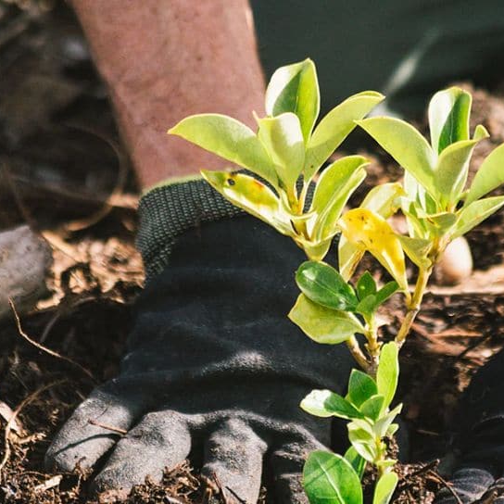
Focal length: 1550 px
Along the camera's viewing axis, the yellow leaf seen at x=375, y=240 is 75 cm out.
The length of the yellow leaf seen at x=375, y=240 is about 5 cm.
